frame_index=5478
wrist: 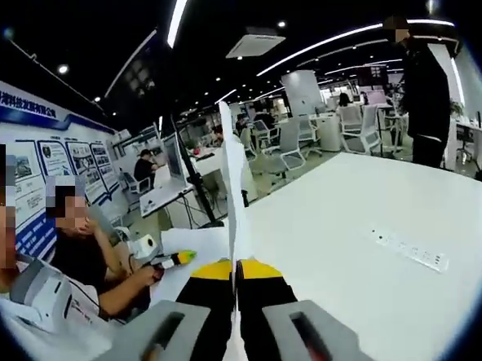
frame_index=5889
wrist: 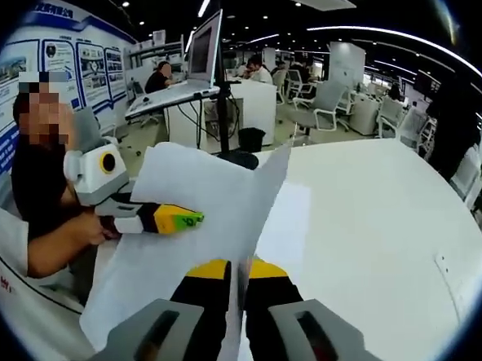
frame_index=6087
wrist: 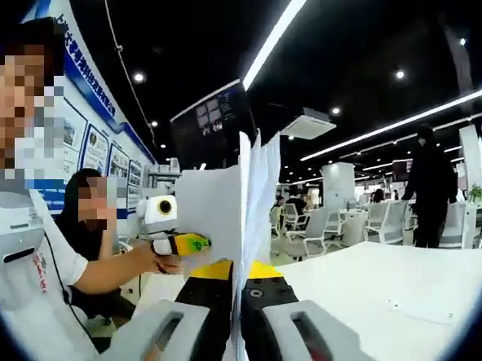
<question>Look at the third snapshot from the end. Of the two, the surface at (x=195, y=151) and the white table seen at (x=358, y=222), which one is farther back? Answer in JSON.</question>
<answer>{"result": "surface at (x=195, y=151)"}</answer>
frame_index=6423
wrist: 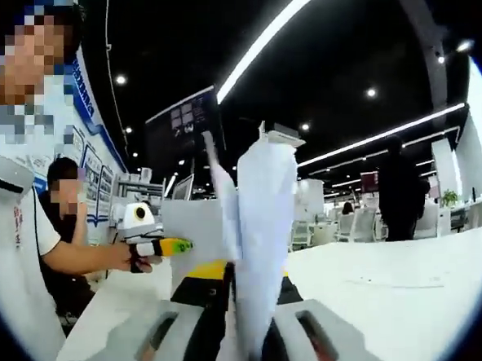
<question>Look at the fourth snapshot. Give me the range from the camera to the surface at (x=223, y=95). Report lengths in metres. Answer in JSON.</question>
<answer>{"result_m": 2.20}</answer>
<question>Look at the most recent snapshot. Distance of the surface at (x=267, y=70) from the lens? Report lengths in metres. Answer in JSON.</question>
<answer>{"result_m": 2.19}</answer>
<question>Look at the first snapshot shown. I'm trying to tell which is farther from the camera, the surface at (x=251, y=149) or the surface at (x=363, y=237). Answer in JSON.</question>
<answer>{"result": "surface at (x=251, y=149)"}</answer>
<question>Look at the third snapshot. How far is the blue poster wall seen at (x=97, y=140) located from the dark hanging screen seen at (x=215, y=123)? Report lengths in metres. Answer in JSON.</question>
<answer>{"result_m": 1.95}</answer>
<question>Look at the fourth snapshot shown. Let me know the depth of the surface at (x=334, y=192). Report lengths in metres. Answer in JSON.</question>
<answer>{"result_m": 6.05}</answer>
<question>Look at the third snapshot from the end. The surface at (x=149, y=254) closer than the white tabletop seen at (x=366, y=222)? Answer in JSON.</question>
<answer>{"result": true}</answer>
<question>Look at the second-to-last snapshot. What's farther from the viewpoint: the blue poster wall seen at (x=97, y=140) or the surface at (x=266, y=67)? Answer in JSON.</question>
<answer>{"result": "surface at (x=266, y=67)"}</answer>
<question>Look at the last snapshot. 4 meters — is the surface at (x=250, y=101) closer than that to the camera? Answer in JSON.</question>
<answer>{"result": true}</answer>
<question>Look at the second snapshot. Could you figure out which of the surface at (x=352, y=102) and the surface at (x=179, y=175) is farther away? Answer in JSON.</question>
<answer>{"result": "surface at (x=352, y=102)"}</answer>
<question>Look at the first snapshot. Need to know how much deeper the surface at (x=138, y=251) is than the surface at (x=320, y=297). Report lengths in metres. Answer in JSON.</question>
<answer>{"result_m": 0.12}</answer>
